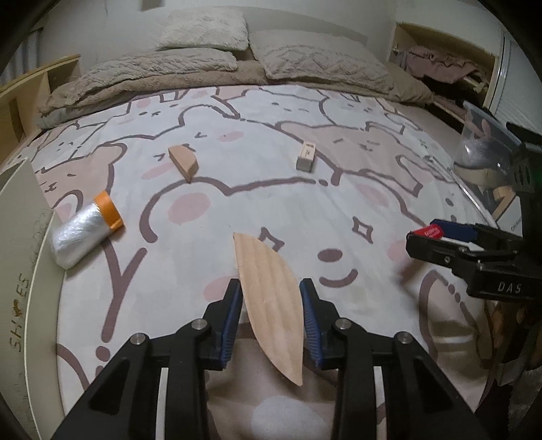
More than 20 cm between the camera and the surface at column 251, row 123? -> yes
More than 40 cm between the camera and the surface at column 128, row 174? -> no
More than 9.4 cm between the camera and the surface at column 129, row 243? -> yes
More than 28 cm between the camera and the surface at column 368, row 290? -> no
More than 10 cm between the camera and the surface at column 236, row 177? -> yes
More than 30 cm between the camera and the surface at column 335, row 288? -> no
